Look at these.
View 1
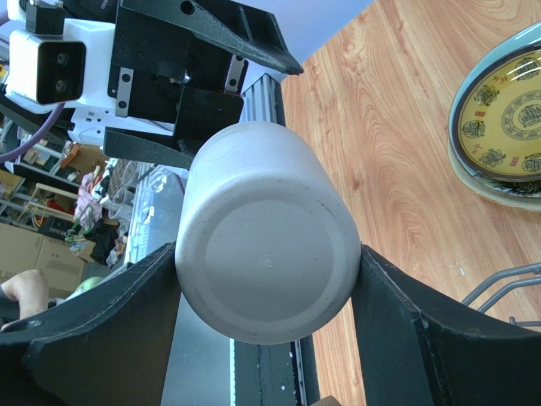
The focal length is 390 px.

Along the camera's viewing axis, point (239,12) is 0.261 metres out.
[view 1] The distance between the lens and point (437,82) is 0.524 metres.
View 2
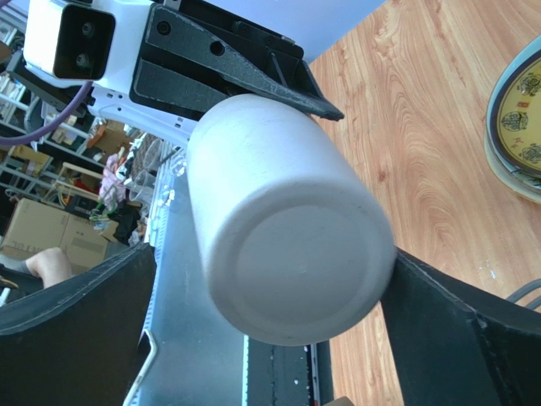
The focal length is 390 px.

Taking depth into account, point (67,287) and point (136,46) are 0.178 metres apart.
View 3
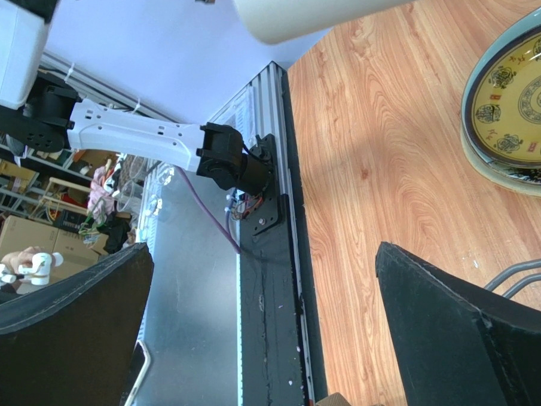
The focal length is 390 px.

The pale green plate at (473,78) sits 0.421 metres from the camera.
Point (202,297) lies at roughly 0.745 metres from the camera.
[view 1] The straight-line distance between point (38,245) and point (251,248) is 4.315 metres.
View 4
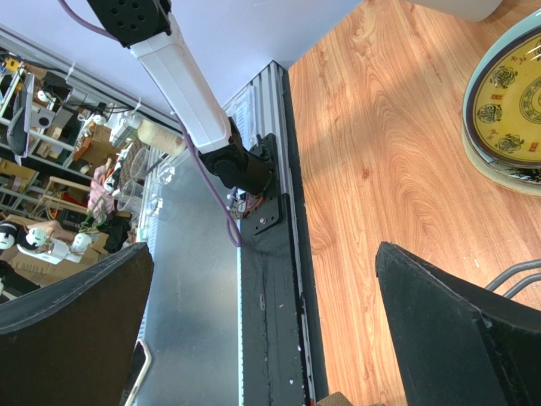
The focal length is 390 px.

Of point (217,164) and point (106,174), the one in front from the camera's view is point (217,164).
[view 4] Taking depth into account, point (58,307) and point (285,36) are 0.819 metres apart.
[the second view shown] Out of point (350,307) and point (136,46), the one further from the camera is point (136,46).
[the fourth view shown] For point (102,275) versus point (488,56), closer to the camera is point (102,275).
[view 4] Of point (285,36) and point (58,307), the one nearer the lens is point (58,307).
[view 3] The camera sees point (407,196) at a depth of 0.478 metres.
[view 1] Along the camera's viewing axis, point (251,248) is 0.120 metres out.
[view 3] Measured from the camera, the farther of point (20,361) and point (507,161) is point (507,161).
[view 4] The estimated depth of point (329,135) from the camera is 0.634 metres.
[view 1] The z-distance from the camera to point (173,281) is 0.133 metres.
